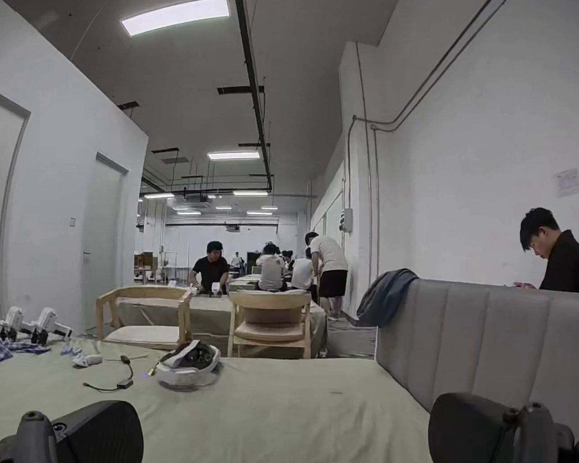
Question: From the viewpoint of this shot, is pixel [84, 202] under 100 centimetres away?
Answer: No

